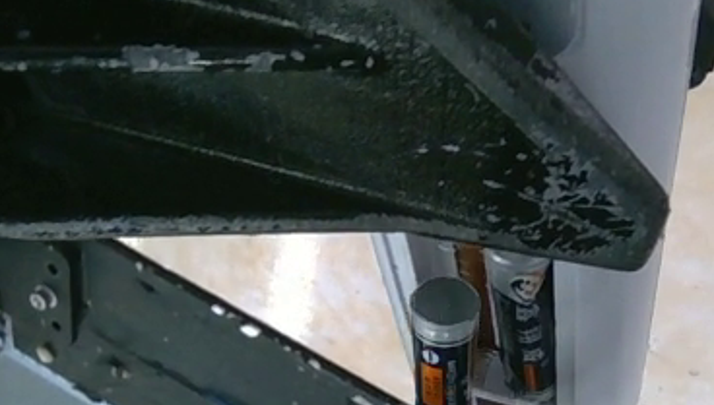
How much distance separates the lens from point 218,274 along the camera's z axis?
0.391m

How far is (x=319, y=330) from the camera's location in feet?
1.233

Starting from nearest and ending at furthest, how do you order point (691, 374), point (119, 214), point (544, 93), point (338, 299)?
point (544, 93) < point (119, 214) < point (691, 374) < point (338, 299)

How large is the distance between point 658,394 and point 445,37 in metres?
0.266

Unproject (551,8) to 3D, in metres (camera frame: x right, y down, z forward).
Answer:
(0.017, -0.017, 0.075)

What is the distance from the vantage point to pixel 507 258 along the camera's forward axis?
0.107m

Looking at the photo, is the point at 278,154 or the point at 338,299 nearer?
the point at 278,154

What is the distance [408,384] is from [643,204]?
297 mm

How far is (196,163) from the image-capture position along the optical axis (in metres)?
0.096

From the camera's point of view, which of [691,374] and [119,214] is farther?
[691,374]

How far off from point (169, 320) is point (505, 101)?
0.372 m

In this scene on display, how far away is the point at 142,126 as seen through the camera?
3.81 inches

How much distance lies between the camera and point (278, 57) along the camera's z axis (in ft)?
0.252

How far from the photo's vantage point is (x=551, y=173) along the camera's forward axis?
0.080 meters

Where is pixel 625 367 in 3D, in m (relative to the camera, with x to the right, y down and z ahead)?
(0.044, 0.027, 0.132)

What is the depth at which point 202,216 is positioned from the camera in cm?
9.3

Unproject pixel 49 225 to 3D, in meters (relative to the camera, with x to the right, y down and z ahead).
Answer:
(-0.033, 0.003, 0.095)

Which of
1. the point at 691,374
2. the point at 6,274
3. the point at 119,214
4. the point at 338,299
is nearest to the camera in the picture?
the point at 119,214

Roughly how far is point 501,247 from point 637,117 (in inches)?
0.78

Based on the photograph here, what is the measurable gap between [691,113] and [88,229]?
0.663 feet

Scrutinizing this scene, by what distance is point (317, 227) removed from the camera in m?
0.093

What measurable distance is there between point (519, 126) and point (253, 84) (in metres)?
0.026

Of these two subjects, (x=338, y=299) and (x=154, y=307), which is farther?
(x=154, y=307)
